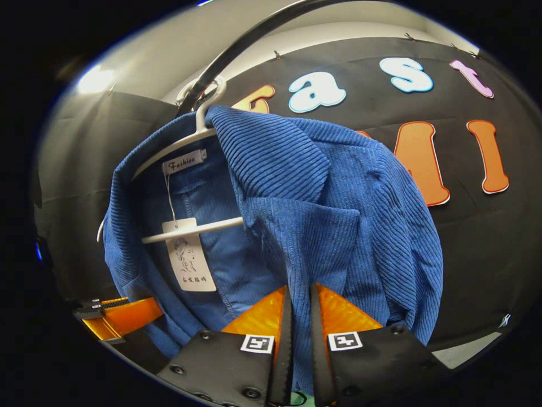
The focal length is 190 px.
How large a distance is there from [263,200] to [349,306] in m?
0.10

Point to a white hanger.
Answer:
(224, 225)

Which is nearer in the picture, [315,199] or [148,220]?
[315,199]

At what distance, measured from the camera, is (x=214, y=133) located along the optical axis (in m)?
0.16

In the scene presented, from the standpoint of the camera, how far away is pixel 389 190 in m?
0.13

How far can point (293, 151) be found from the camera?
137 mm

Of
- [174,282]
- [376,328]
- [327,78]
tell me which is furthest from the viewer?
[327,78]

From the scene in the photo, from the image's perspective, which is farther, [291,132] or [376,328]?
[291,132]

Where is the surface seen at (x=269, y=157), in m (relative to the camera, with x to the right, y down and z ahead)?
(-0.002, -0.038, 0.132)

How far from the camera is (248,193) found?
13.1cm

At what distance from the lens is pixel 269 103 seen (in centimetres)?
69.2

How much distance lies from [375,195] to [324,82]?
27.52 inches

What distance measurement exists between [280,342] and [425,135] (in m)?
0.65

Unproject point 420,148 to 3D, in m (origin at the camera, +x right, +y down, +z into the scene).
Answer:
(0.450, -0.199, 0.389)

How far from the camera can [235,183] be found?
138mm

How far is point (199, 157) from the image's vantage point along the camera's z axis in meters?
0.17

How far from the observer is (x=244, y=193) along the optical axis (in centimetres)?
13.7

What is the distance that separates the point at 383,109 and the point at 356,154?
52.4cm
